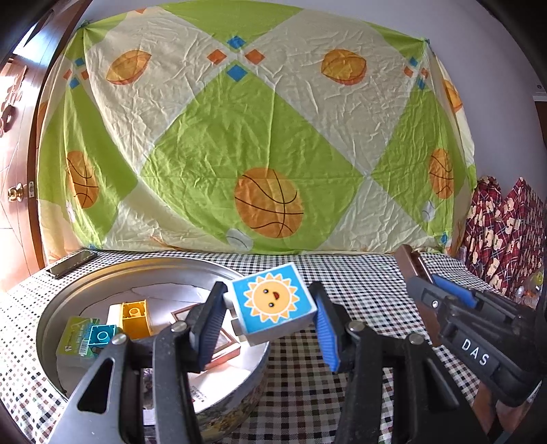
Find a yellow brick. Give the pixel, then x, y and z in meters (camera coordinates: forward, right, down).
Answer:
(135, 316), at (0.186, -0.146, 0.092)

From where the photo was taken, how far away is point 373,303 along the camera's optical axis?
30.7 cm

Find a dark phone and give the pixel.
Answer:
(69,263)

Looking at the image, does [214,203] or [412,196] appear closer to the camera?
[214,203]

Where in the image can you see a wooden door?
(15,171)

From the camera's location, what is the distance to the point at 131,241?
1.513 feet

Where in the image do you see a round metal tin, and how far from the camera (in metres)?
(112, 270), 0.253 metres

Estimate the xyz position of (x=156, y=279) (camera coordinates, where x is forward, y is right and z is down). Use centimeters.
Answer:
(29.8, -17.9, 7.5)

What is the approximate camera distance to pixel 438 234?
1.655ft

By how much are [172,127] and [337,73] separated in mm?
419

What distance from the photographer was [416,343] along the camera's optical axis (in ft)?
0.191

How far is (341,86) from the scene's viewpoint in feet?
1.300

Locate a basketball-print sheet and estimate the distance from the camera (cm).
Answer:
(259,143), 41.8 cm

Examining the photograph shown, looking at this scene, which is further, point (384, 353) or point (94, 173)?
point (94, 173)

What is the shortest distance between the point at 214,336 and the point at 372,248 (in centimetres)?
53.2

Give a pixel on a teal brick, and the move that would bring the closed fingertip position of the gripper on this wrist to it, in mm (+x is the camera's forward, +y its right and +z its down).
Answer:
[101, 336], offset (10, -166, 68)

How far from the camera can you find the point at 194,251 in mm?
505

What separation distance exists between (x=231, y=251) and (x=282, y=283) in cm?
41.8

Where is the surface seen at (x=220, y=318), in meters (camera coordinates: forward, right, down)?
(0.098, -0.024, 0.043)

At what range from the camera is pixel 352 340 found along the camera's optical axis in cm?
7.1

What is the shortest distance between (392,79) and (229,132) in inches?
19.42

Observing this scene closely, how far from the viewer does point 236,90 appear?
15.01 inches
